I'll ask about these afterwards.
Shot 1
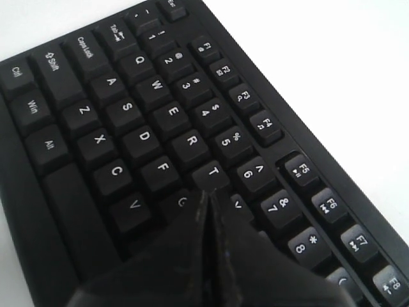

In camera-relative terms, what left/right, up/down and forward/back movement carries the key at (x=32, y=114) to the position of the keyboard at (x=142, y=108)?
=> right: 2 in, up: 0 in, forward: 0 in
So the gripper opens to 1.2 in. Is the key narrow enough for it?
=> yep
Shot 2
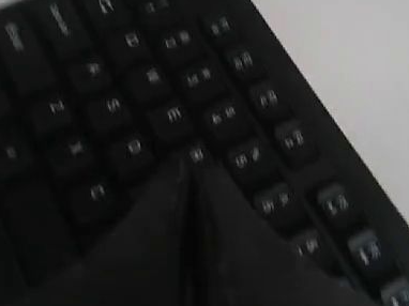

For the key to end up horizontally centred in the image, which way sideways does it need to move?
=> right
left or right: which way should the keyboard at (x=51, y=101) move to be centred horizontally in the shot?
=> right
